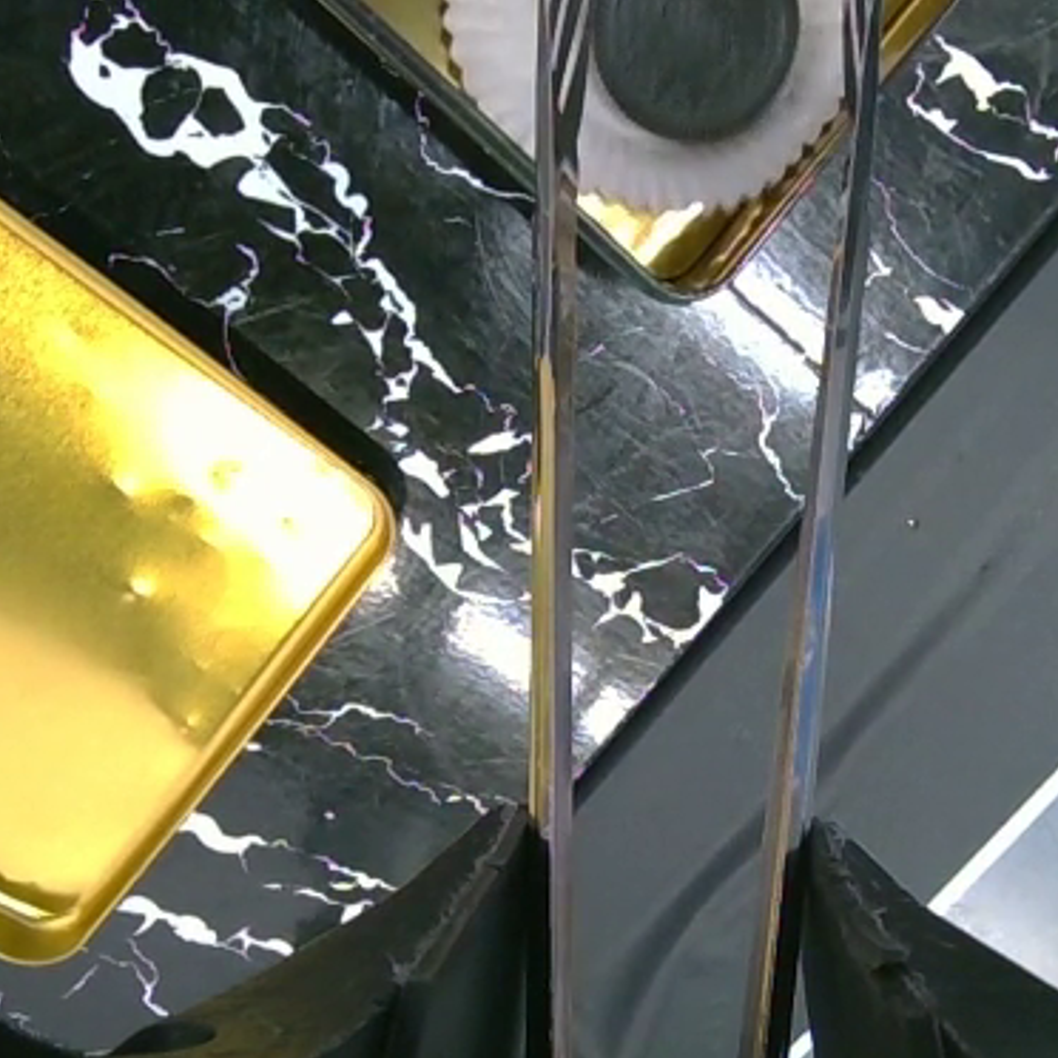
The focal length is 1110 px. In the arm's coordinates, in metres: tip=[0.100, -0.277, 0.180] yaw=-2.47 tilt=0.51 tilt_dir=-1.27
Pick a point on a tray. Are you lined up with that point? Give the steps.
Tray: at (689, 251)
Spot straight below the gripper: (553, 521)
Error right in the image ≈ 0.034 m
Error up in the image ≈ 0.070 m
Image right, in the arm's axes = (cos(yaw), sin(yaw)) = (cos(-2.47), sin(-2.47)) = (-0.783, -0.622)
Image up, in the arm's axes = (-sin(yaw), cos(yaw)) = (0.622, -0.783)
Move = error right × image right + error up × image up = 0.034 × (-0.783, -0.622) + 0.070 × (0.622, -0.783) = (0.017, -0.076) m
Target = tip + move = (0.100, -0.277) + (0.017, -0.076) = (0.117, -0.353) m
Distance to move = √(0.017² + (-0.076)²) = 0.078 m
Lined up (within 0.02 m)? 0.078 ≥ 0.02, so no
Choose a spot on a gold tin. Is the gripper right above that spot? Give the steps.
Gold tin: at (63, 561)
Spot straight below the gripper: (553, 521)
Error right in the image ≈ -0.125 m
Error up in the image ≈ -0.006 m
Image right, in the arm's axes = (cos(yaw), sin(yaw)) = (cos(-2.47), sin(-2.47)) = (-0.783, -0.622)
Image up, in the arm's axes = (-sin(yaw), cos(yaw)) = (0.622, -0.783)
Move = error right × image right + error up × image up = -0.125 × (-0.783, -0.622) + (-0.006) × (0.622, -0.783) = (0.094, 0.082) m
Target = tip + move = (0.100, -0.277) + (0.094, 0.082) = (0.194, -0.195) m
Distance to move = √(0.094² + 0.082²) = 0.125 m
Lined up (within 0.02 m)? 0.125 ≥ 0.02, so no
